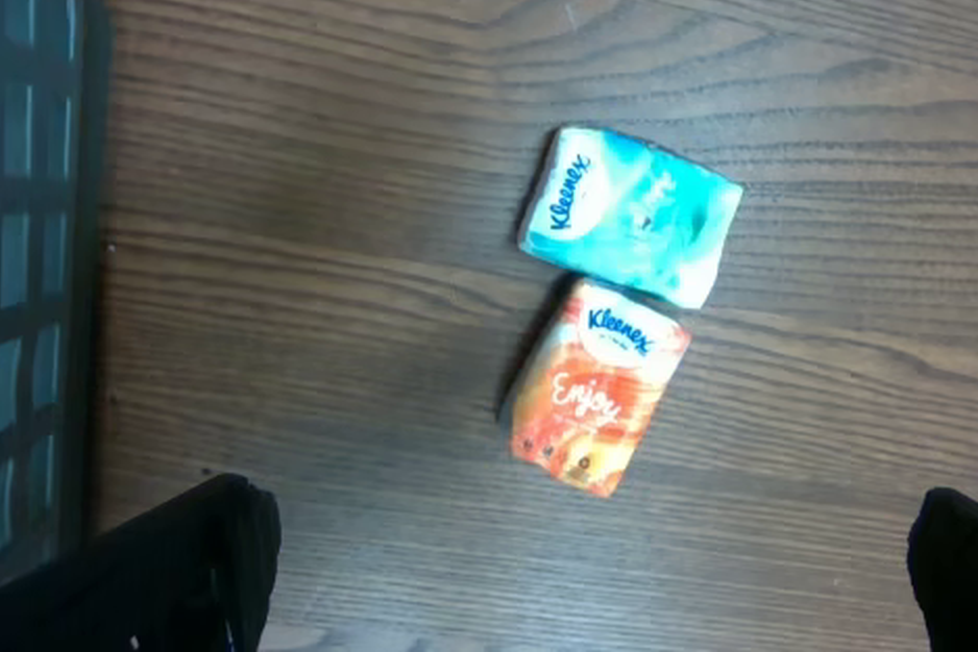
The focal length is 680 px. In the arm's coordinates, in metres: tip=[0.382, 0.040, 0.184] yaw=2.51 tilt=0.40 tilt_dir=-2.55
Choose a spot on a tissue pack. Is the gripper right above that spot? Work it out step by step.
Tissue pack: at (632, 211)
Spot straight below the gripper: (519, 322)
Offset right in the picture ≈ 0.042 m
Offset up in the picture ≈ 0.047 m
Picture right, in the arm's axes = (cos(yaw), sin(yaw)) = (cos(2.51), sin(2.51)) = (-0.807, 0.590)
Picture up, in the arm's axes = (-sin(yaw), cos(yaw)) = (-0.590, -0.807)
Move = offset right × picture right + offset up × picture up = 0.042 × (-0.807, 0.590) + 0.047 × (-0.590, -0.807) = (-0.062, -0.013) m
Goal = tip + move = (0.382, 0.040) + (-0.062, -0.013) = (0.320, 0.027) m
Distance to move = √((-0.062)² + (-0.013)²) = 0.063 m
Lined up (within 0.02 m)? 0.063 ≥ 0.02, so no
